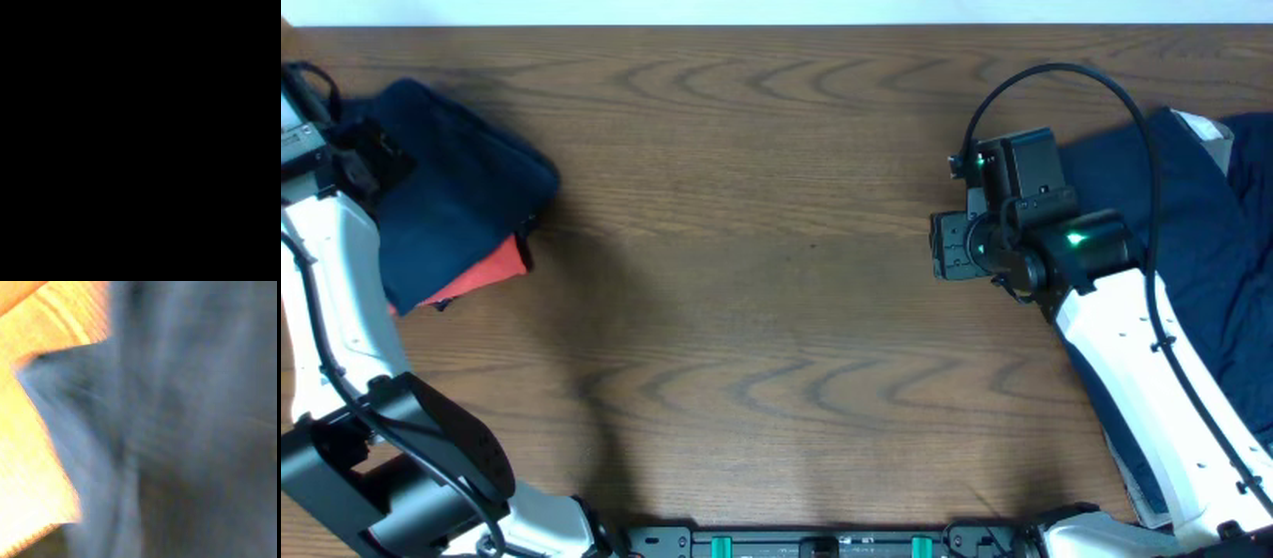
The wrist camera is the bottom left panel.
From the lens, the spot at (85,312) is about 37 cm away.
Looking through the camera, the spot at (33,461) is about 34 cm away.
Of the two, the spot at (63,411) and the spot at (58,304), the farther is the spot at (58,304).
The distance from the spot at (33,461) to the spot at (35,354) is 10 cm.
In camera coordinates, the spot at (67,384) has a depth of 31 cm.
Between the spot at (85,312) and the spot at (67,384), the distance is 10 cm.
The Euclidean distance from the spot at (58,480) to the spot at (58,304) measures 18 cm.
